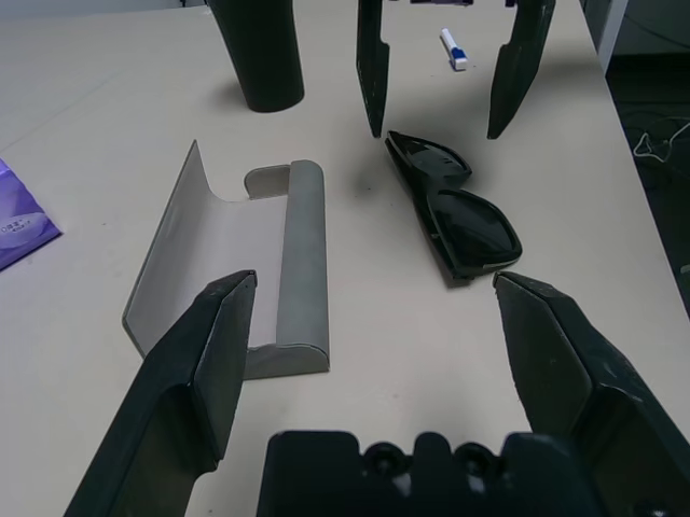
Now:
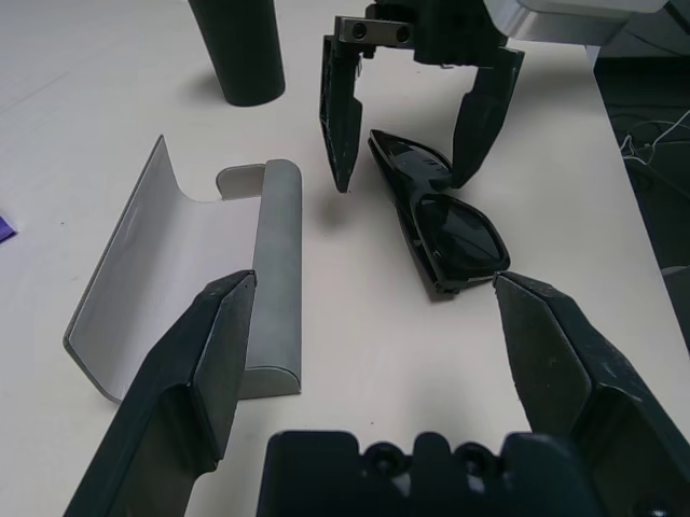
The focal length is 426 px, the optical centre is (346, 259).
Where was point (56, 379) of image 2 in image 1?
[107, 361]
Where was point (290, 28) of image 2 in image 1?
[308, 36]
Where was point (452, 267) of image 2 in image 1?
[467, 254]
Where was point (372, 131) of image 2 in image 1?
[389, 132]
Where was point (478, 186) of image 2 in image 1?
[493, 180]
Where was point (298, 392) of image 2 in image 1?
[327, 370]
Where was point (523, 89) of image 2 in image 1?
[534, 89]
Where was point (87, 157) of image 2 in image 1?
[123, 163]
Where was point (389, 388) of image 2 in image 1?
[410, 365]
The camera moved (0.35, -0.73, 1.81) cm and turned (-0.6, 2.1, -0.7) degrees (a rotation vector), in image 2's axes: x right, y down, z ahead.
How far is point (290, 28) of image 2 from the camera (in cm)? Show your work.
Same point in image 1: (308, 36)
Lens distortion: small
With the camera's turn undone = (308, 36) rotated by (0.6, -2.1, 0.7) degrees = (295, 29)
Shift in x = 295 - 290 = 5 px, too small to triangulate
Depth ~ 54.4 cm
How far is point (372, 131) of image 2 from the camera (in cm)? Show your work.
Same point in image 1: (389, 132)
Lens distortion: small
With the camera's turn undone = (389, 132) rotated by (0.6, -2.1, 0.7) degrees = (375, 128)
Shift in x = 375 - 372 = 3 px, too small to triangulate
Depth ~ 30.2 cm
